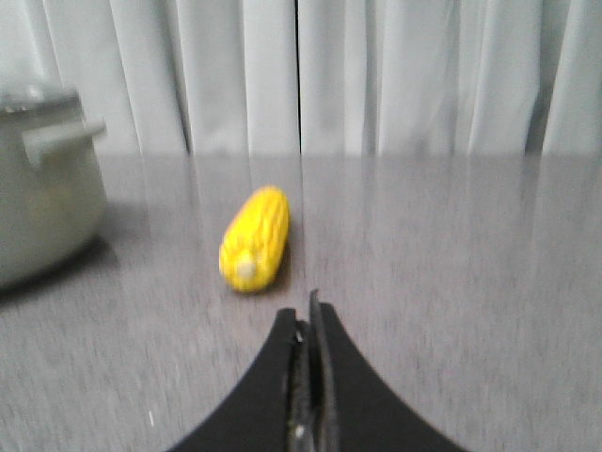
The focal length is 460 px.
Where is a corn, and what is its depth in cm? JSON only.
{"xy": [251, 249], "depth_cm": 35.3}
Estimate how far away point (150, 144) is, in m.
0.805
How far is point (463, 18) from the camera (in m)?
0.666
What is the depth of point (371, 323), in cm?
32.7
